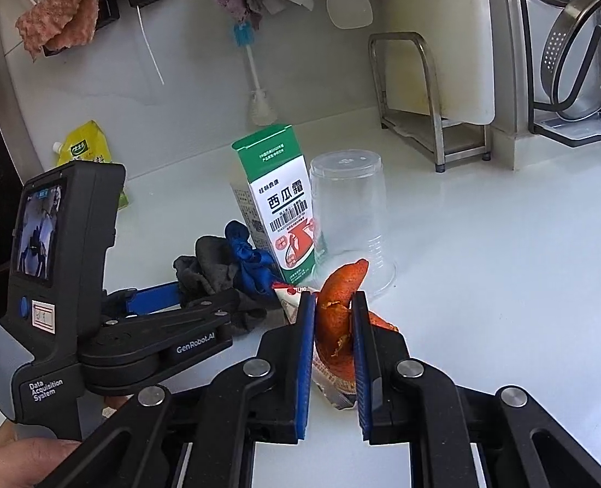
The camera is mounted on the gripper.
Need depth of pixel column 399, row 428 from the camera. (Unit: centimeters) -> approx. 6.2 cm
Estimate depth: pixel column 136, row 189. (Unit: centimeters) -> approx. 57.1 cm
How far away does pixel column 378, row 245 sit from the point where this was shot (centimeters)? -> approx. 23.3 cm
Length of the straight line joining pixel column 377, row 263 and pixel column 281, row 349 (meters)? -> approx. 0.169 m
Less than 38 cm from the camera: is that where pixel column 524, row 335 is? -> yep
